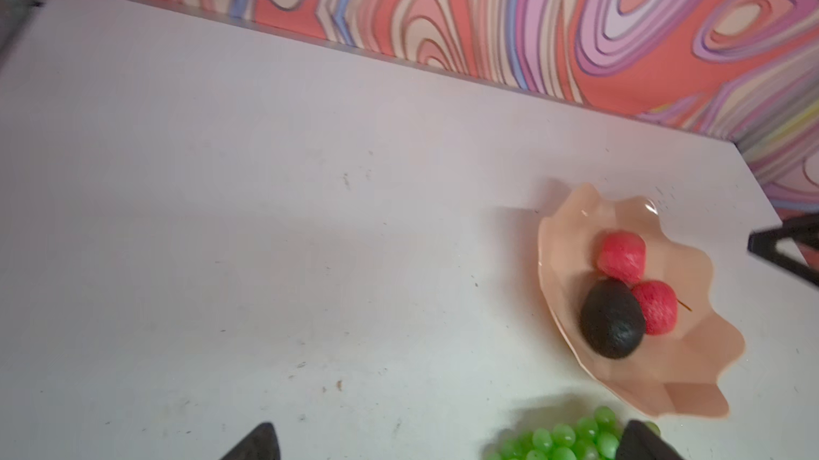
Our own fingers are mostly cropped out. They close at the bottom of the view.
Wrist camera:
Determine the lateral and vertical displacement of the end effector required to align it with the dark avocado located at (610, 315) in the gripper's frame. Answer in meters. 0.168 meters to the right; 0.137 meters down
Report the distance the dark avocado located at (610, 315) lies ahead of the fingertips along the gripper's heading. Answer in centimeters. 23.0 centimeters
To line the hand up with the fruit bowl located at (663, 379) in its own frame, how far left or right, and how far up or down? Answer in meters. 0.237 meters to the right; 0.210 meters down
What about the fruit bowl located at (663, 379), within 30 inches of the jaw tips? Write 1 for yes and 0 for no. 1
